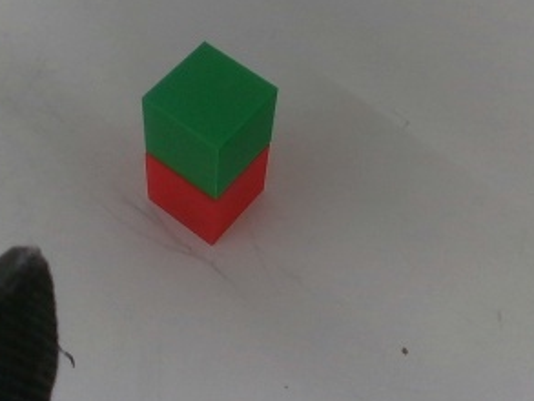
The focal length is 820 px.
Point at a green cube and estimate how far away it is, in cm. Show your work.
Location: (210, 108)
Edges: (171, 169), (243, 68)
Size in the image = sqrt((243 - 171)**2 + (169 - 68)**2) = 124 px
True size ~ 6.6 cm
Depth = focal length * true size / size in the image = 820 * 6.6 / 124 = 43.6 cm
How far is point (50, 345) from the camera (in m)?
0.12
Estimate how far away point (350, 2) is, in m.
0.60
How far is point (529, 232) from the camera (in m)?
0.50
